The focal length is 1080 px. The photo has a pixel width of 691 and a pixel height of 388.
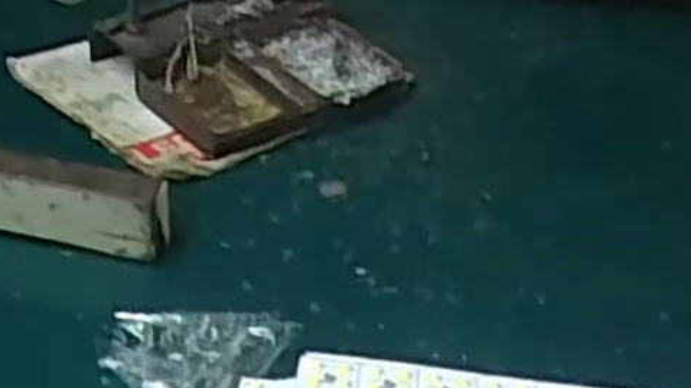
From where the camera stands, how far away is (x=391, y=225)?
0.428m

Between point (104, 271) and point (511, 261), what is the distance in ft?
0.506

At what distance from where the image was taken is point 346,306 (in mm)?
388

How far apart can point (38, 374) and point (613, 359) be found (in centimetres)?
19.6

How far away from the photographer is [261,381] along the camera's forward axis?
1.141ft

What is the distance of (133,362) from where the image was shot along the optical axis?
34.2 cm

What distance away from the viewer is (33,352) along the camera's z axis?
0.353m

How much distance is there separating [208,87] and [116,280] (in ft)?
0.415

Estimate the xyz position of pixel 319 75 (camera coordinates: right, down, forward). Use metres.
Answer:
(-0.012, -0.054, 0.497)

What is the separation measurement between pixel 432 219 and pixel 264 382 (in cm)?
11.4

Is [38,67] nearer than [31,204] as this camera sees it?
No

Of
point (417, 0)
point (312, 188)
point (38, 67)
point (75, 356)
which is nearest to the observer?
point (75, 356)

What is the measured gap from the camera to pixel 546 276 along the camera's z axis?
16.40 inches

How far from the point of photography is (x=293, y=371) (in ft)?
1.157

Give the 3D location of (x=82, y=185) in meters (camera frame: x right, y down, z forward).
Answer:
(-0.094, -0.003, 0.382)

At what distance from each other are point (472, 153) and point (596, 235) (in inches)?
2.66

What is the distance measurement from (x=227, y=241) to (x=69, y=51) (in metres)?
0.152

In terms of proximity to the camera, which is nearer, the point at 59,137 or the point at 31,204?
the point at 31,204

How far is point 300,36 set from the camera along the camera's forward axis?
0.528 meters

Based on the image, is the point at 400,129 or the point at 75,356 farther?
the point at 400,129

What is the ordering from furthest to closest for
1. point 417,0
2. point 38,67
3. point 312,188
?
point 417,0 > point 38,67 > point 312,188

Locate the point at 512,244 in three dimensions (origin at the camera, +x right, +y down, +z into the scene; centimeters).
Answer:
(6.6, 2.0, 42.9)

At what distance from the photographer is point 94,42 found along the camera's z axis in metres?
0.502
